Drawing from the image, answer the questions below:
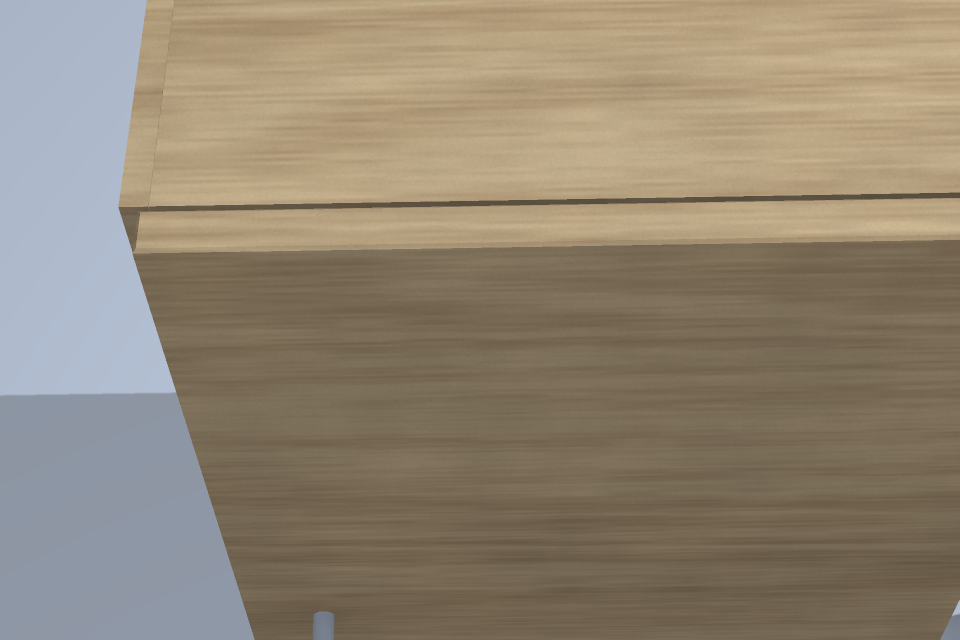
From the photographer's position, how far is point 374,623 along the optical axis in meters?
0.668

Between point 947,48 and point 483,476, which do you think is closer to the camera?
point 947,48

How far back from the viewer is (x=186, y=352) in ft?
1.671

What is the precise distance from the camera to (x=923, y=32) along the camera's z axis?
0.505 metres

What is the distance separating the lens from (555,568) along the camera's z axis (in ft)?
2.064

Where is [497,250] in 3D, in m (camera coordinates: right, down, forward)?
(0.005, -0.019, 0.468)

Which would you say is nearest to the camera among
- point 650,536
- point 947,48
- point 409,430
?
point 947,48

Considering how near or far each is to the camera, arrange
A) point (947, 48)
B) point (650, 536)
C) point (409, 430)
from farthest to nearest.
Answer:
point (650, 536)
point (409, 430)
point (947, 48)

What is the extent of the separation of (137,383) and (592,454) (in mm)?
610

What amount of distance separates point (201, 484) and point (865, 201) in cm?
67.5

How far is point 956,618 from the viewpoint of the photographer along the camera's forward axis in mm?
1014

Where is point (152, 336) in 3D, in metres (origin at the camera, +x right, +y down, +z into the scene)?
(-0.212, 0.011, 1.135)

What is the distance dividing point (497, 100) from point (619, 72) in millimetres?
36

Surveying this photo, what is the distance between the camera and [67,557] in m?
1.048

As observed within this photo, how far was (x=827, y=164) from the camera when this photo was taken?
0.479 meters

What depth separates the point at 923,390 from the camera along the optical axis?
52.9 cm

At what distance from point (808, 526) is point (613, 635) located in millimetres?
110

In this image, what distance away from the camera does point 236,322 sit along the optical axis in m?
0.496

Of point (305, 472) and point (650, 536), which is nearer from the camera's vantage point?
point (305, 472)

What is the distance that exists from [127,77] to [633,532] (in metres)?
0.763

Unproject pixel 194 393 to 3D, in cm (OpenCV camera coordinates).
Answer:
(-8.6, 2.2, 52.8)

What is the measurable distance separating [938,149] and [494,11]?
13.3 cm
